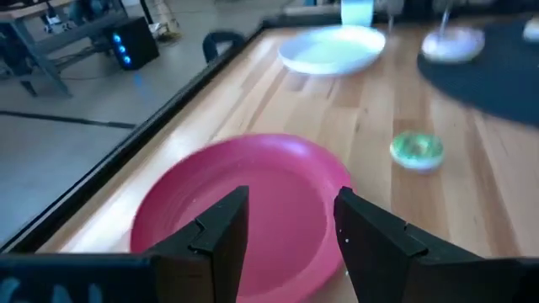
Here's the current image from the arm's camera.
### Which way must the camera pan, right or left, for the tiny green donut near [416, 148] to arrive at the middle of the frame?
right

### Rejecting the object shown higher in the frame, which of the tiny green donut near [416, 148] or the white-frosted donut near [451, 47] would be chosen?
the tiny green donut

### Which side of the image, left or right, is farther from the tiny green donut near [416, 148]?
left

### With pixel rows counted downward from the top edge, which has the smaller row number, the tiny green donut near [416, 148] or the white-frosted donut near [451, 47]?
the white-frosted donut

